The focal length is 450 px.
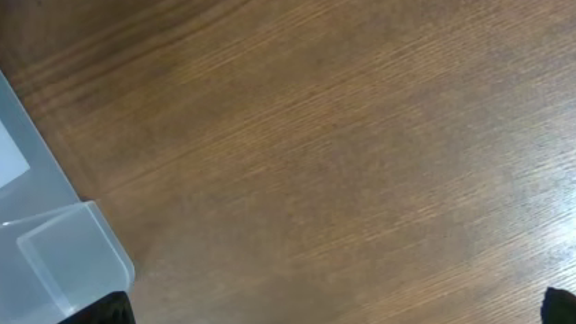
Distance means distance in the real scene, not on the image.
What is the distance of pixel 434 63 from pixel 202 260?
0.217 metres

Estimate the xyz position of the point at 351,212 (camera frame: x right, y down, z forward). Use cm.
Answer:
(4.5, 3.5, 31.1)

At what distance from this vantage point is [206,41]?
1.005ft

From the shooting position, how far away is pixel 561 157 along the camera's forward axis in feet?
0.911

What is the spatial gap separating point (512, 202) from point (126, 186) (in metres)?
0.274

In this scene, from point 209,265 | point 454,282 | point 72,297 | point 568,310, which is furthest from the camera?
point 72,297

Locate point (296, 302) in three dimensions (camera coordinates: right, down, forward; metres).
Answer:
(0.007, 0.104, 0.333)

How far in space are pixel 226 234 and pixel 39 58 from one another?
184mm

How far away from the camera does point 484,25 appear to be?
0.271 meters

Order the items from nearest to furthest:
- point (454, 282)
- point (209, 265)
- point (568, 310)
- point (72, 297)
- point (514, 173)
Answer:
point (568, 310)
point (514, 173)
point (454, 282)
point (209, 265)
point (72, 297)

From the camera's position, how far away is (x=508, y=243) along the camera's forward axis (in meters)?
0.295

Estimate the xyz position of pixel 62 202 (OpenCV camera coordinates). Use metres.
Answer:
(-0.167, 0.030, 0.346)

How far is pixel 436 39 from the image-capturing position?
0.912ft

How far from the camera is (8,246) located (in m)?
0.364

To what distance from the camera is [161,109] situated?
322 mm

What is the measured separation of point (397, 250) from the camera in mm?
311

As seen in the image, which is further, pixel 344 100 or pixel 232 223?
pixel 232 223

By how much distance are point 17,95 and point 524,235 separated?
0.375m

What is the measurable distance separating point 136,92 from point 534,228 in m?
0.292

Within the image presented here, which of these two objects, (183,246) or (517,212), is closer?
(517,212)

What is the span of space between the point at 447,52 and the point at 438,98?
3.0 centimetres

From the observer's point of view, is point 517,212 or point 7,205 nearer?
point 517,212

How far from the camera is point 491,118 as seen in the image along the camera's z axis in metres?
0.281
